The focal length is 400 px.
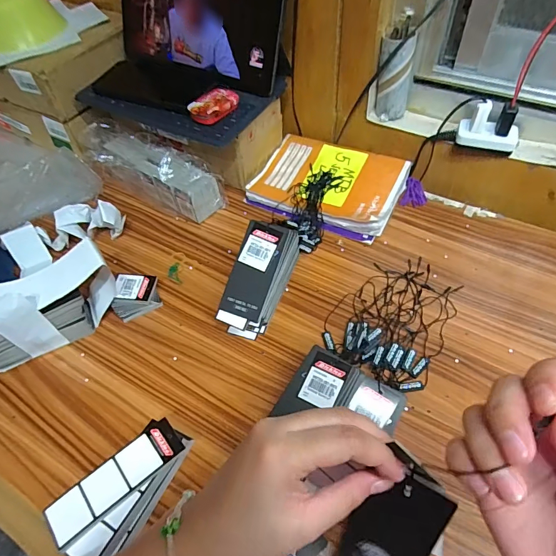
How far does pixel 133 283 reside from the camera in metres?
0.485

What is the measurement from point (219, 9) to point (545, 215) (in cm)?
51.0

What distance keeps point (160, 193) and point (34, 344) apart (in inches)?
10.69

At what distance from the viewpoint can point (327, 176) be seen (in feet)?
1.957

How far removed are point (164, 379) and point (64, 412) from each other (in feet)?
0.358

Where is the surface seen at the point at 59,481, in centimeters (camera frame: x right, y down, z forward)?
(-21.4, 20.0, 37.9)

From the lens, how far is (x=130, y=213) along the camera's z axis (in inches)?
23.87

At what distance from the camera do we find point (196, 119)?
1.734 ft

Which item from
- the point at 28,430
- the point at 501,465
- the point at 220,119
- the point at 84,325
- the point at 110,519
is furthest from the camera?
the point at 220,119

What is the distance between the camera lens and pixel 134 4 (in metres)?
0.601

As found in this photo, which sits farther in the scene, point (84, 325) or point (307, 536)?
point (84, 325)

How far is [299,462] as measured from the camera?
0.633 feet

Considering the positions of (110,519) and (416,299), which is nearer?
(110,519)

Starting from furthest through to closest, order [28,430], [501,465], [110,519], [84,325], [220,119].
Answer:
[220,119] > [84,325] > [28,430] > [110,519] > [501,465]

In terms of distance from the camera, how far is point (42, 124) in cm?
67.1

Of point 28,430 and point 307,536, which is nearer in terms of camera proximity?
point 307,536

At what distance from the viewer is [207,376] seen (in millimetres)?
429

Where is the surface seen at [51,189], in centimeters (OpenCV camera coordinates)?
(-33.8, -13.1, 60.1)

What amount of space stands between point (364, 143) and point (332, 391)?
39.7 cm

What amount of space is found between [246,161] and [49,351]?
0.356 meters

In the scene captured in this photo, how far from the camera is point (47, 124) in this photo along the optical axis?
645 mm

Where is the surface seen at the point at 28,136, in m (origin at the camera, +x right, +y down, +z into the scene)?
(-0.436, -0.246, 0.707)

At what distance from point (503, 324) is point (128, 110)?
567 millimetres
